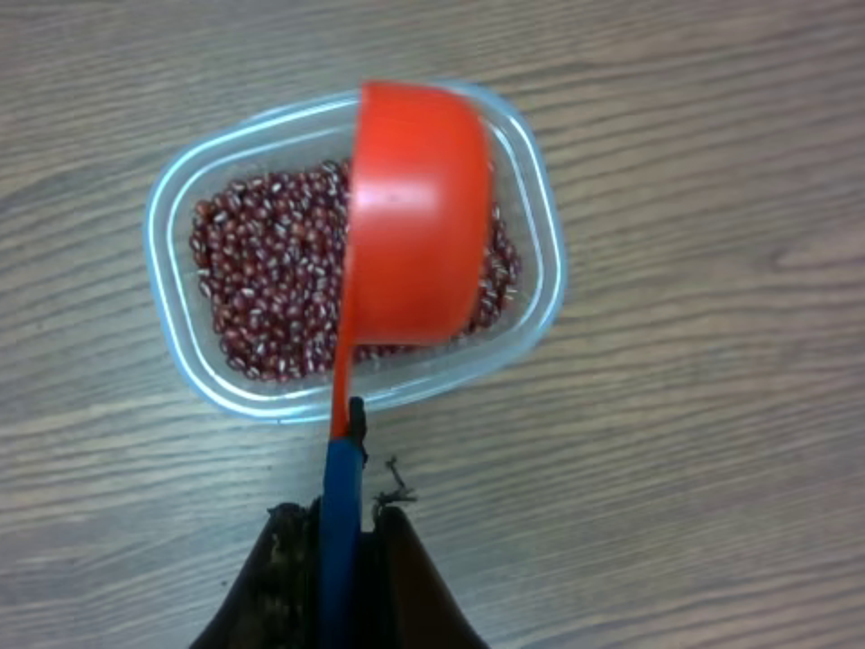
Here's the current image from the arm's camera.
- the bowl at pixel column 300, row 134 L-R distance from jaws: Left: 2.4 cm.
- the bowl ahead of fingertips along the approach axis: 16.8 cm.
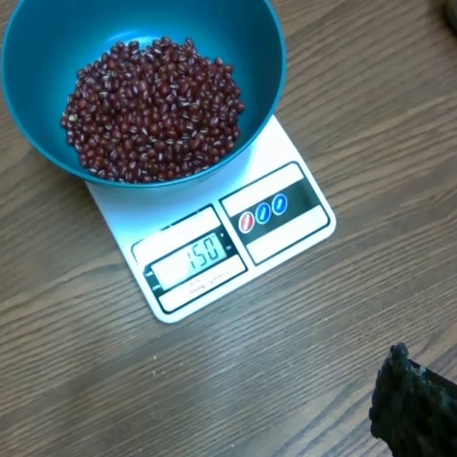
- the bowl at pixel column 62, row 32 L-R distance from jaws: Left: 8.5 cm.
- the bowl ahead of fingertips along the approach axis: 24.1 cm.
